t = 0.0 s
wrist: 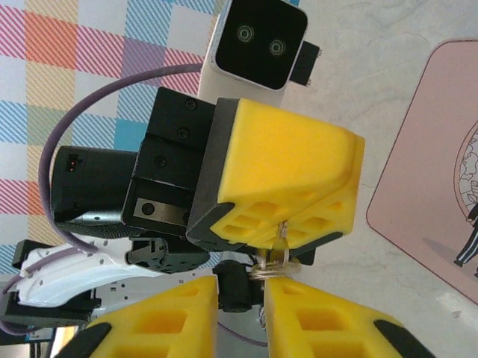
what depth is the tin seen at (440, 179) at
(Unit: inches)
9.1
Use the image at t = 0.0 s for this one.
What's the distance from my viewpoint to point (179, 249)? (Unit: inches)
9.6
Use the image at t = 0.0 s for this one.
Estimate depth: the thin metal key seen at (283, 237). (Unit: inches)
3.9
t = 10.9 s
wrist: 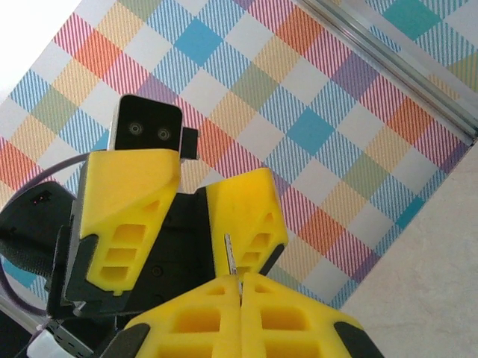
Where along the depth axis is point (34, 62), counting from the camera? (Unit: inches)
27.6
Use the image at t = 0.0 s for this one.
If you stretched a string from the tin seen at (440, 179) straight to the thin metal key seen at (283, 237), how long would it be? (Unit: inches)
7.8
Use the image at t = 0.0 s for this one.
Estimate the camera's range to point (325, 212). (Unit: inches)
3.4
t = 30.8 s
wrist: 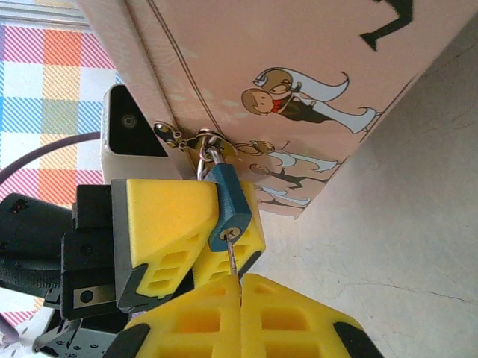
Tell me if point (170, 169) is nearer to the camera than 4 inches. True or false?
False.
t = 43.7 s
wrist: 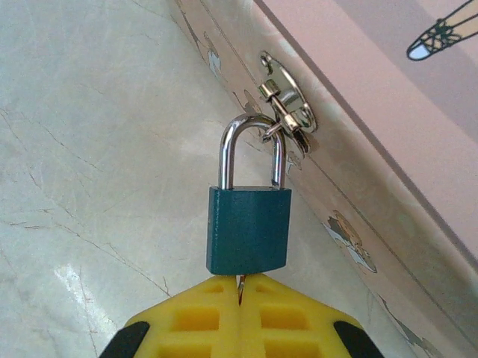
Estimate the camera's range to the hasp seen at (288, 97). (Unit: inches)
2.7
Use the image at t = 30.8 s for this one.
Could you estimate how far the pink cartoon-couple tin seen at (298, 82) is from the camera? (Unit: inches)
3.1
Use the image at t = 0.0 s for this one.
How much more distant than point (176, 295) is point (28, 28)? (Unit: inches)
18.7
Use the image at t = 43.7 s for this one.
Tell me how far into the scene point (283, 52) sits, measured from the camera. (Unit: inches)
2.5
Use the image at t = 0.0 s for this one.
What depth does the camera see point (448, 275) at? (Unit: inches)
8.6
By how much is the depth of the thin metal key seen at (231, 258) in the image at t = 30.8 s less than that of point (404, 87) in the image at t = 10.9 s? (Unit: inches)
23.4
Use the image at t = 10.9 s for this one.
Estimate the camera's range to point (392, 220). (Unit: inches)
28.4
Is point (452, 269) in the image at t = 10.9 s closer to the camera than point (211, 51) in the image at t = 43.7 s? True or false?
False.
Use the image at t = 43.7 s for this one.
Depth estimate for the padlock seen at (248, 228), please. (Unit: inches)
3.2
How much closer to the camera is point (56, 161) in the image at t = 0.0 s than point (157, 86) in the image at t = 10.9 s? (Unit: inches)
20.6
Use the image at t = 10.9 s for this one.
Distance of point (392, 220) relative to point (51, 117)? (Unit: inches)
34.3
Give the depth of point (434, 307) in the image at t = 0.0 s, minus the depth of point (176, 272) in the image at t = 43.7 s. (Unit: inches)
6.8
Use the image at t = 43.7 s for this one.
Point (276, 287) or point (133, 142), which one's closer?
point (276, 287)
